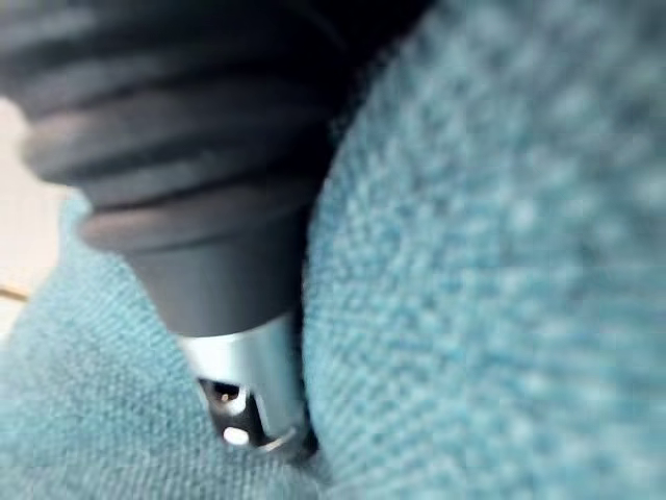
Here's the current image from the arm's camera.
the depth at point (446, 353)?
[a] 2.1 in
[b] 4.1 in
[a] 2.1 in

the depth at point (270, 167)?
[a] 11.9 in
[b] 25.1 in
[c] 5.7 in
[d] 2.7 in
[d] 2.7 in

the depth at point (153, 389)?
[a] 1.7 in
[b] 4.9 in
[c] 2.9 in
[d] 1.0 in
[c] 2.9 in

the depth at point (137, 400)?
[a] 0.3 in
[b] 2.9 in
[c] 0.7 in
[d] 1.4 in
[b] 2.9 in

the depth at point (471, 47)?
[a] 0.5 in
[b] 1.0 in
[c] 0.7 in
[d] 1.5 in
[d] 1.5 in

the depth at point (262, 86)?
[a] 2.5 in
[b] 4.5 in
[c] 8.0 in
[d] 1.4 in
[a] 2.5 in

